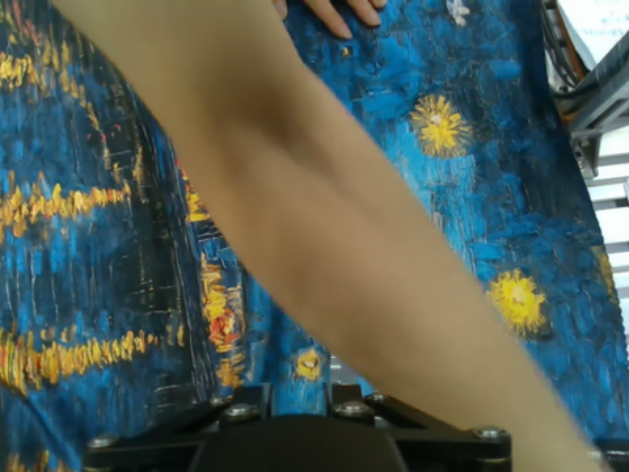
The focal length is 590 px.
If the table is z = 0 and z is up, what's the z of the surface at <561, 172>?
Measured up from the table, the surface at <561, 172> is at 0.0 centimetres.
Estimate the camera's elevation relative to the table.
The lens's height over the table is 52.6 centimetres.
